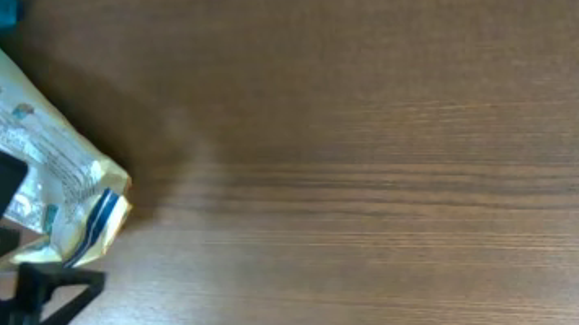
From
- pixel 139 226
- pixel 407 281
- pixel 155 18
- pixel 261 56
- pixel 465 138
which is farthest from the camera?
pixel 139 226

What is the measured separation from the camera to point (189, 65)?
416 millimetres

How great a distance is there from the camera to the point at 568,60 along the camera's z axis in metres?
0.308

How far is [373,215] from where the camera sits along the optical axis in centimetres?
37.1

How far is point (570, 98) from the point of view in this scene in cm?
31.0

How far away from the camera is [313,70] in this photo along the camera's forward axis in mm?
376

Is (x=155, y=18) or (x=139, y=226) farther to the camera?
(x=139, y=226)

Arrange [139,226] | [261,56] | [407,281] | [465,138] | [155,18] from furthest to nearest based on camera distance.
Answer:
1. [139,226]
2. [155,18]
3. [261,56]
4. [407,281]
5. [465,138]

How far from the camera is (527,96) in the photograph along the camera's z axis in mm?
320

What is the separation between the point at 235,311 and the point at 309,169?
5.29 inches

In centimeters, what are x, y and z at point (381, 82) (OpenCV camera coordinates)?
(6.3, -5.5, 35.7)

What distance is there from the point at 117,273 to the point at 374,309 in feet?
0.746

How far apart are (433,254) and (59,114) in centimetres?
31.2

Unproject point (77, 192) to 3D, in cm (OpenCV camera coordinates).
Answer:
(-15.5, 2.3, 41.2)

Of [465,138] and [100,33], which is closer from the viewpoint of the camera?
[465,138]

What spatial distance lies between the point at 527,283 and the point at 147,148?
1.003 ft

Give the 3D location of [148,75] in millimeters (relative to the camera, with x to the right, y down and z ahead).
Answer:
(-108, -68, 432)

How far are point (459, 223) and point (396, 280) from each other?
62 mm

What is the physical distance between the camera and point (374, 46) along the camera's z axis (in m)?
0.356

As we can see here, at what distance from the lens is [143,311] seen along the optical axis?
0.463 metres

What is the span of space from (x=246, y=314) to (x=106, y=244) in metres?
0.121

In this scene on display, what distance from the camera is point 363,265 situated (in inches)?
14.90

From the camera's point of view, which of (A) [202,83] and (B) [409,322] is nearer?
(B) [409,322]
